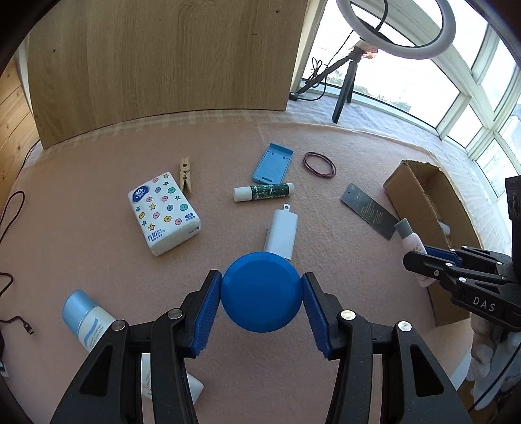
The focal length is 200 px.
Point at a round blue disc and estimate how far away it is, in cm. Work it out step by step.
Pixel: (261, 290)
Edges: (227, 315), (295, 269)
Apparent size = √((295 - 227)² + (315 - 269)²) = 82 px
Physical size ≈ 4.9 cm
Depth = focal length × physical size / apparent size = 200 × 4.9 / 82 = 12.0 cm
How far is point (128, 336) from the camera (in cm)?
6.0
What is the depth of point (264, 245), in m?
0.193
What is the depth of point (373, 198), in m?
0.276
